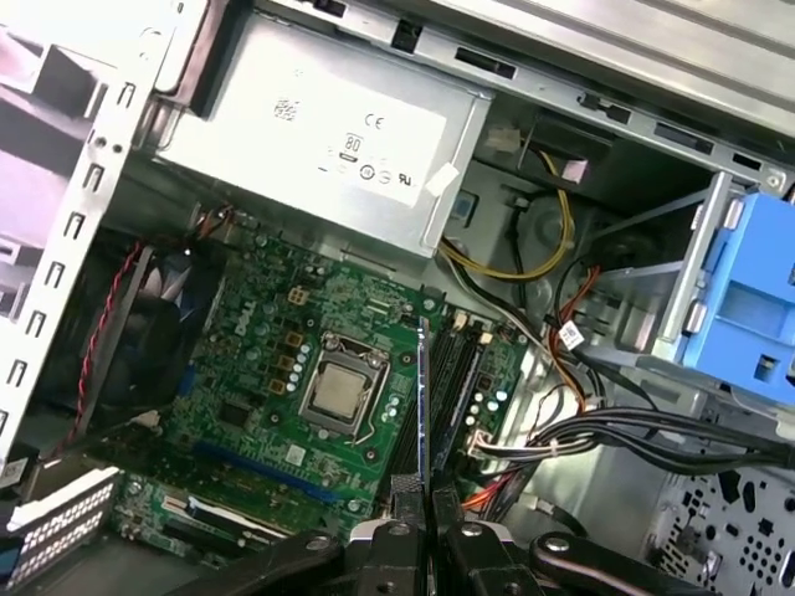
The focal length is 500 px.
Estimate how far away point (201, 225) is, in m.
0.313
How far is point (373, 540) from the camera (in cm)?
10.6
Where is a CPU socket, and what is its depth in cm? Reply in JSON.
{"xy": [349, 375], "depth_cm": 35.4}
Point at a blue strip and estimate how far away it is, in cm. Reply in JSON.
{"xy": [203, 447], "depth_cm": 35.2}
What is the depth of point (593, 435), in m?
0.293
